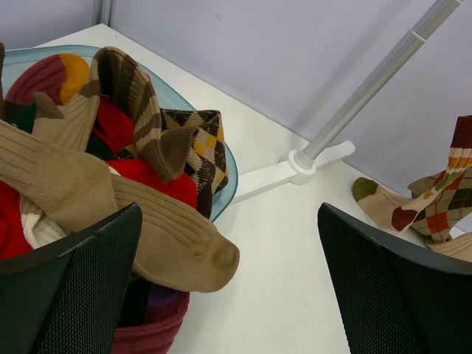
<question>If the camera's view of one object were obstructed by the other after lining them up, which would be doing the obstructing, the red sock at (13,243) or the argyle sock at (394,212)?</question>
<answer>the red sock</answer>
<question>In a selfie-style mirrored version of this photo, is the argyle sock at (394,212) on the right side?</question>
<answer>no</answer>
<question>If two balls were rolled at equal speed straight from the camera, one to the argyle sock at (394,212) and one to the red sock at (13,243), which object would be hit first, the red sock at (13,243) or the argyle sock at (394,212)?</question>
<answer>the red sock</answer>
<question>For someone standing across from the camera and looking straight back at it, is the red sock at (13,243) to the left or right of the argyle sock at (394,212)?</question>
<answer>right</answer>
